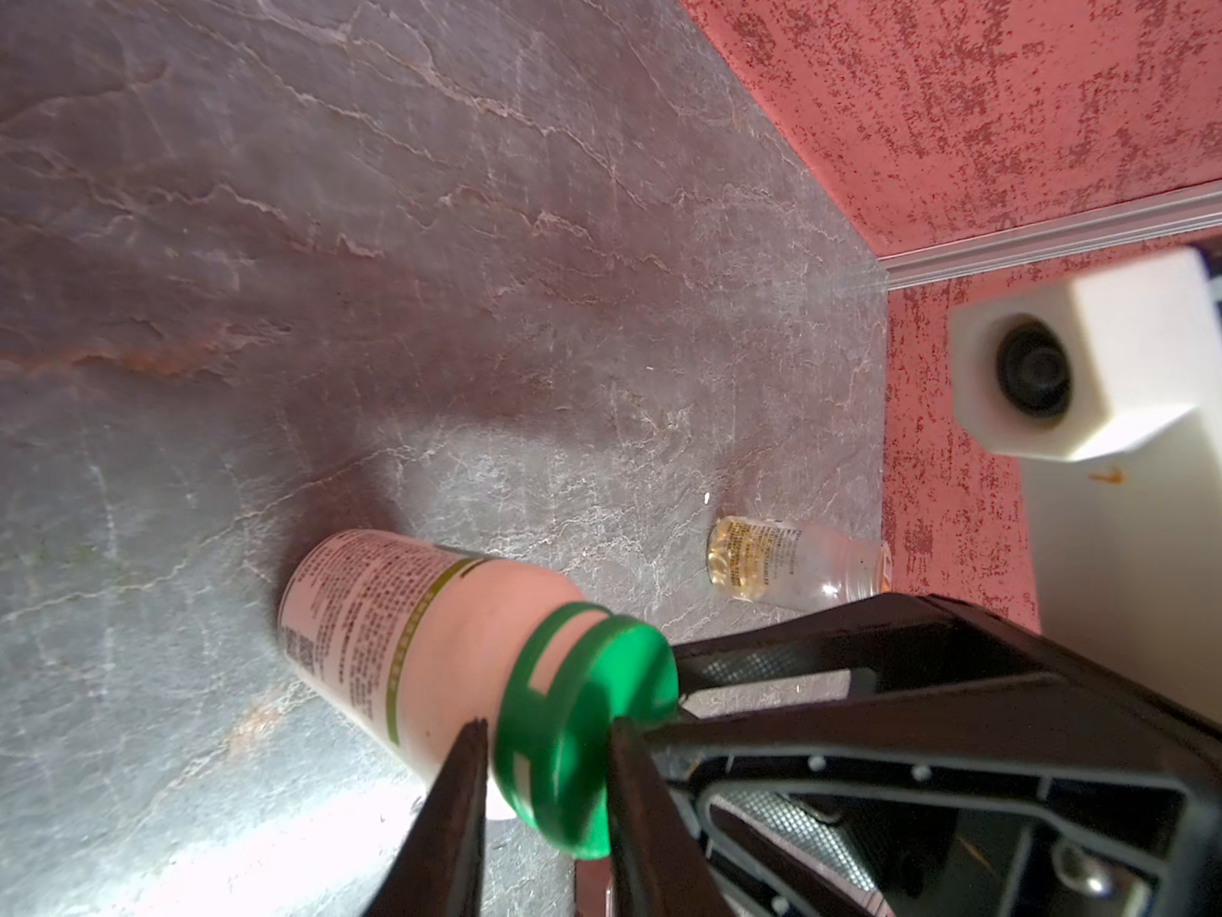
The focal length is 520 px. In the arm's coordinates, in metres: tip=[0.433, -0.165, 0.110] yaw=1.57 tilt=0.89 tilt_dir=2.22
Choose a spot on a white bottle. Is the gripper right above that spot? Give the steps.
White bottle: at (438, 638)
Going straight down, the gripper lands at: (542, 754)
Error right in the picture ≈ -0.005 m
Error up in the picture ≈ 0.015 m
Picture right, in the arm's axes = (cos(yaw), sin(yaw)) = (cos(1.57), sin(1.57)) = (0.001, 1.000)
Picture up, in the arm's axes = (-sin(yaw), cos(yaw)) = (-1.000, 0.001)
Move = error right × picture right + error up × picture up = -0.005 × (0.001, 1.000) + 0.015 × (-1.000, 0.001) = (-0.015, -0.005) m
New position = tip + move = (0.433, -0.165) + (-0.015, -0.005) = (0.418, -0.170) m
Length of the move = √((-0.015)² + (-0.005)²) = 0.016 m
Lined up (within 0.02 m)? 0.016 < 0.02, so yes
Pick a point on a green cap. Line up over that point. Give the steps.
Green cap: at (615, 676)
Going straight down, the gripper lands at: (542, 754)
Error right in the picture ≈ 0.011 m
Error up in the picture ≈ 0.012 m
Picture right, in the arm's axes = (cos(yaw), sin(yaw)) = (cos(1.57), sin(1.57)) = (0.001, 1.000)
Picture up, in the arm's axes = (-sin(yaw), cos(yaw)) = (-1.000, 0.001)
Move = error right × picture right + error up × picture up = 0.011 × (0.001, 1.000) + 0.012 × (-1.000, 0.001) = (-0.012, 0.011) m
New position = tip + move = (0.433, -0.165) + (-0.012, 0.011) = (0.421, -0.154) m
Length of the move = √((-0.012)² + 0.011²) = 0.016 m
Lined up already (within 0.02 m)? 0.016 < 0.02, so yes
